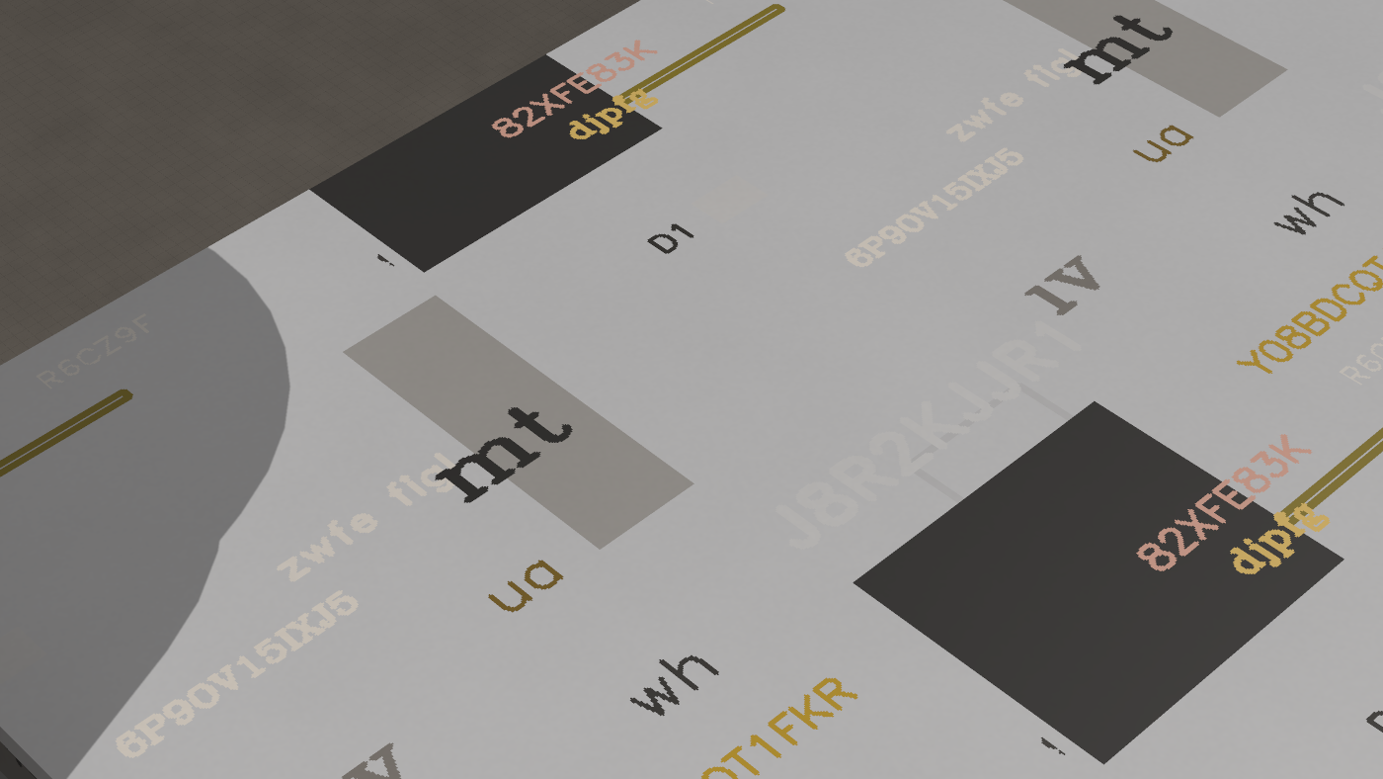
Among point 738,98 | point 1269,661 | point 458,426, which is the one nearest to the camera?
point 1269,661

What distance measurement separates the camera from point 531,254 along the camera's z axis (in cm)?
31.5

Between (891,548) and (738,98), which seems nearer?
(891,548)

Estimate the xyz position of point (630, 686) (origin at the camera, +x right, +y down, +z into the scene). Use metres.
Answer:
(-0.006, 0.029, 0.267)

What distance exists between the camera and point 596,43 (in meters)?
0.344

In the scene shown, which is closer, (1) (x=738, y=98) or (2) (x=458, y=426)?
(2) (x=458, y=426)

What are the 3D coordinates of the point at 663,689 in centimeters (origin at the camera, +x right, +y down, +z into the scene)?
(-0.3, 2.9, 26.6)

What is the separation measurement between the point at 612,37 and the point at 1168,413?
93 millimetres

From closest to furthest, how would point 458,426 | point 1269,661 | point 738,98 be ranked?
1. point 1269,661
2. point 458,426
3. point 738,98

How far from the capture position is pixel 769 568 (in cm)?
27.8

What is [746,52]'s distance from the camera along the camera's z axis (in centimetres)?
34.2

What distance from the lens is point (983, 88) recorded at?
1.099ft

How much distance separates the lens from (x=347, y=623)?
27.4cm

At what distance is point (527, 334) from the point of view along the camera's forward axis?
305 millimetres

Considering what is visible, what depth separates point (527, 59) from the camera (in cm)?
177.3

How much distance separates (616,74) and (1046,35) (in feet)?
0.179

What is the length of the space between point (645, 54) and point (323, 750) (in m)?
0.115

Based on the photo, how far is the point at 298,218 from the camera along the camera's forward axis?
0.320 m

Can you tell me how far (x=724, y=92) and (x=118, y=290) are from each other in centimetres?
132.8

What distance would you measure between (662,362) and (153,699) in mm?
68

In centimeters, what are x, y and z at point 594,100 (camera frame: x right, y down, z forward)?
(-1.2, -3.6, 33.6)

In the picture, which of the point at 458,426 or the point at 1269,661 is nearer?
the point at 1269,661

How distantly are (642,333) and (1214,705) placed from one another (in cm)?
7.9
